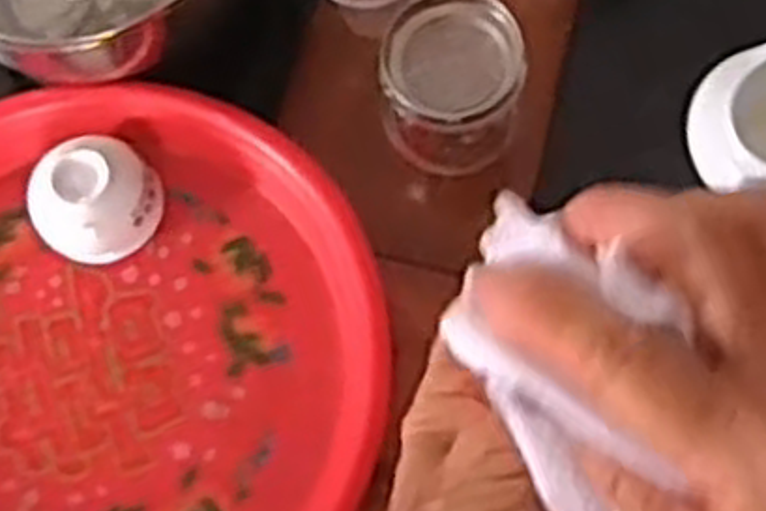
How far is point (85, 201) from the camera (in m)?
0.58
